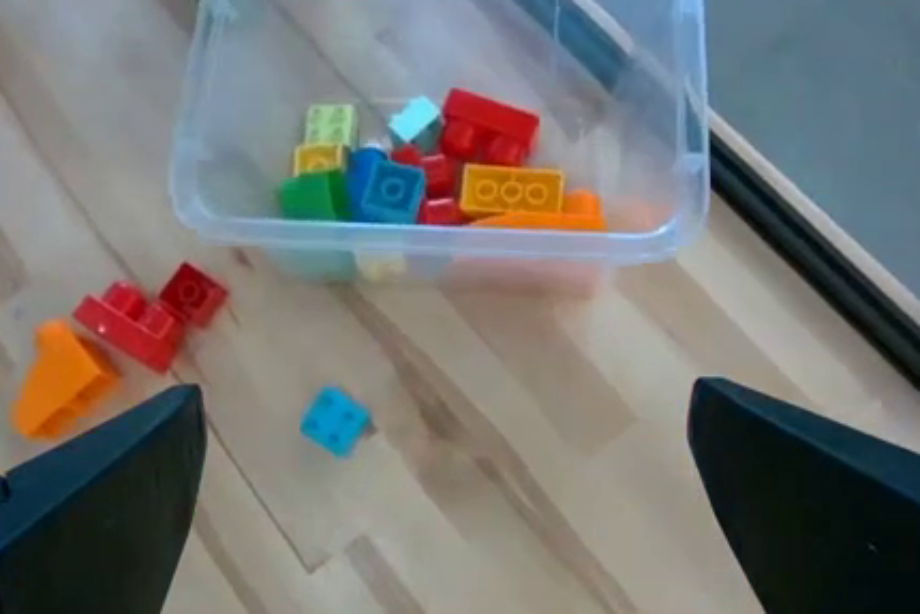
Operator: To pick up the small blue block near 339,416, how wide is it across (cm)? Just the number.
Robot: 3.6
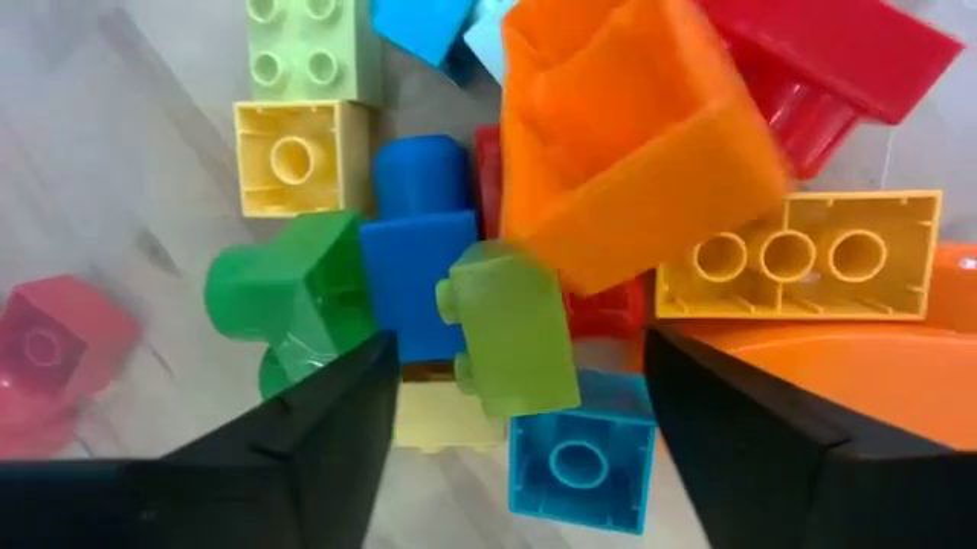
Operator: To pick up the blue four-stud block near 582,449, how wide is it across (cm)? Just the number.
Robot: 3.2
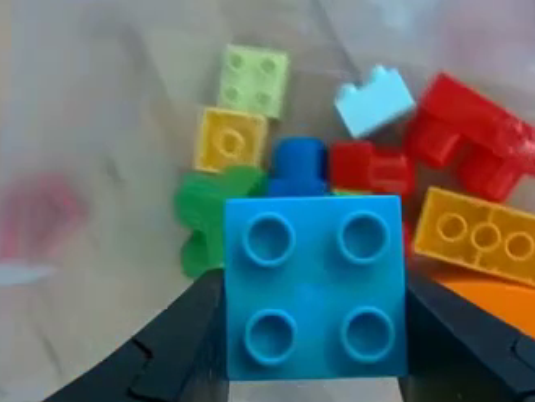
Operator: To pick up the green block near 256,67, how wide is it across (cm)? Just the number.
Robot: 3.2
